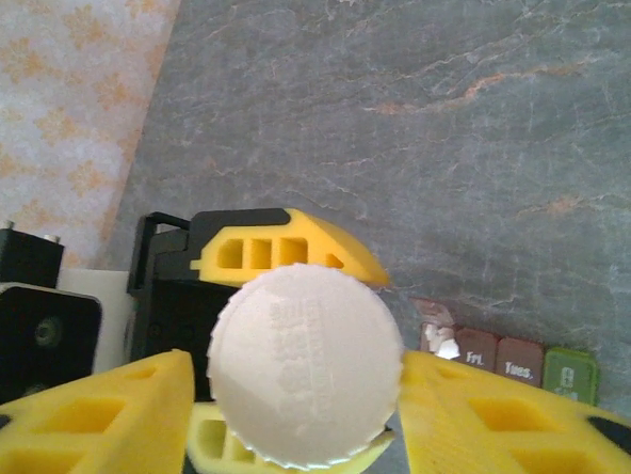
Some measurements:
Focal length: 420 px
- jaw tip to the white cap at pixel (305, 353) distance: 0.009 m
